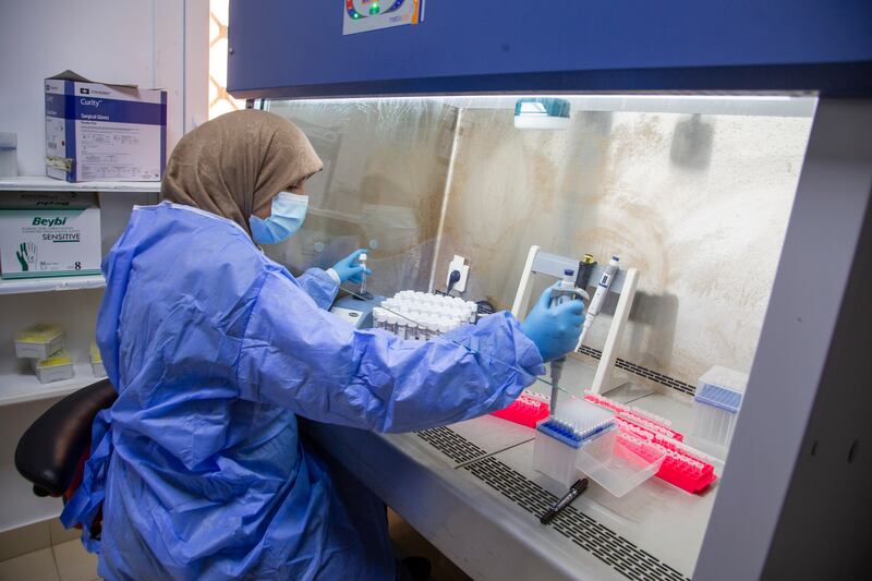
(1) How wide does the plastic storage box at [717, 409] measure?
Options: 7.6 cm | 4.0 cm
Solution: 7.6 cm
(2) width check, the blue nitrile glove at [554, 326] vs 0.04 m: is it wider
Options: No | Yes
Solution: Yes
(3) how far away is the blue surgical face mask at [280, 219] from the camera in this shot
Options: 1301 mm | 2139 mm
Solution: 1301 mm
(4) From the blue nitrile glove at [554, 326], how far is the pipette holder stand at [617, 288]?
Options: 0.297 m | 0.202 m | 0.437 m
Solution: 0.437 m
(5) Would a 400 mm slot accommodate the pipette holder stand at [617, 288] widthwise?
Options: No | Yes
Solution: Yes
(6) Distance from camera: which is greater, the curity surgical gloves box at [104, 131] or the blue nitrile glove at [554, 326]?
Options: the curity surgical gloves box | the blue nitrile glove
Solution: the curity surgical gloves box
